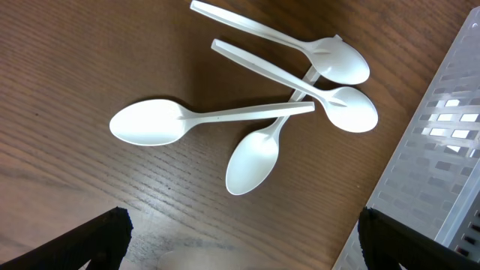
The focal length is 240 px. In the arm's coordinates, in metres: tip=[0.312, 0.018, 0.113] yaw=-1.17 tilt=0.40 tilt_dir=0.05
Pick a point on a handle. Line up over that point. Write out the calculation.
Handle: pixel (271, 111)
Where the gripper would land: (220, 162)
Offset right in the image ≈ 0.042 m
Offset up in the image ≈ 0.045 m
Image right, in the arm's axes = (cos(yaw), sin(yaw)) = (cos(-1.17), sin(-1.17)) = (0.390, -0.921)
Image up, in the arm's axes = (-sin(yaw), cos(yaw)) = (0.921, 0.390)
Move = offset right × image right + offset up × image up = 0.042 × (0.390, -0.921) + 0.045 × (0.921, 0.390) = (0.058, -0.021) m
New position = tip + move = (0.312, 0.018) + (0.058, -0.021) = (0.370, -0.003) m
Length of the move = √(0.058² + (-0.021)²) = 0.062 m
Lined up before moving (within 0.02 m)? 0.062 ≥ 0.02, so no
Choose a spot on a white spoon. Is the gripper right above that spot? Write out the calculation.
White spoon: pixel (152, 123)
Where the gripper would land: (220, 162)
Offset right in the image ≈ -0.056 m
Offset up in the image ≈ 0.035 m
Image right, in the arm's axes = (cos(yaw), sin(yaw)) = (cos(-1.17), sin(-1.17)) = (0.390, -0.921)
Image up, in the arm's axes = (-sin(yaw), cos(yaw)) = (0.921, 0.390)
Move = offset right × image right + offset up × image up = -0.056 × (0.390, -0.921) + 0.035 × (0.921, 0.390) = (0.010, 0.065) m
New position = tip + move = (0.312, 0.018) + (0.010, 0.065) = (0.322, 0.083) m
Length of the move = √(0.010² + 0.065²) = 0.066 m
Lined up (within 0.02 m)? 0.066 ≥ 0.02, so no
